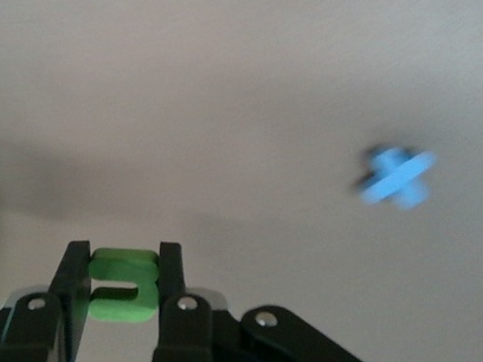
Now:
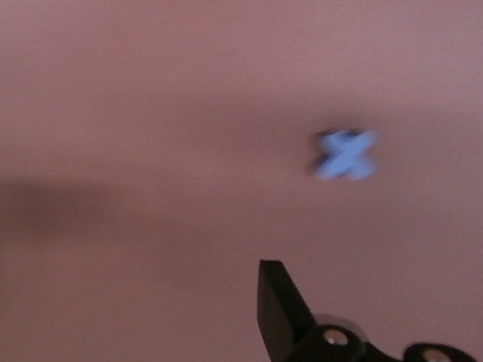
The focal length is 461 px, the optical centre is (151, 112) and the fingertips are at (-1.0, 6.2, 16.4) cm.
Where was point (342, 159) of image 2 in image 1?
[391, 181]
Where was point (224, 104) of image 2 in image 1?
[265, 102]
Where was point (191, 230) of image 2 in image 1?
[214, 230]
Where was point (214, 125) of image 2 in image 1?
[251, 124]
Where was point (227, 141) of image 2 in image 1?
[264, 143]
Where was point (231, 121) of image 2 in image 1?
[270, 122]
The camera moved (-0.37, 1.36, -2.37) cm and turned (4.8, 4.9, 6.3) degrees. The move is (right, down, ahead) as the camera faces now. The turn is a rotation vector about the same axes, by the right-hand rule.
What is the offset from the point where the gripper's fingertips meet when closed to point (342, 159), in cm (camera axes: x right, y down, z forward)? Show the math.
Match in image 1: (391, 181)
Lens distortion: small
Without the rotation = (391, 181) rotated by (-4.8, -4.9, -6.3) degrees = (354, 193)
Parallax in y = 193 - 159 = 34 px
Pixels from centre = 193 - 112 = 81 px
Depth = (focal length * move down - pixels from centre * move ahead) / parallax = (461 * 1.36 - 81 * (-2.37)) / 34 = (626.96 - (-191.97)) / 34 = 818.93 / 34 = 24.1 cm
Right of the camera = (x - centre x) * depth / focal length = (342 - 151) * 24.1 / 461 = 10.0 cm
Down from the camera = (y - centre y) * depth / focal length = (159 - 112) * 24.1 / 461 = 2.5 cm
From the fingertips = (right, down, depth) - fingertips = (10.0, 2.5, 24.1) - (-1.0, 6.2, 16.4) = (11.0, -3.7, 7.7) cm
Is that point where the fingertips would close? no
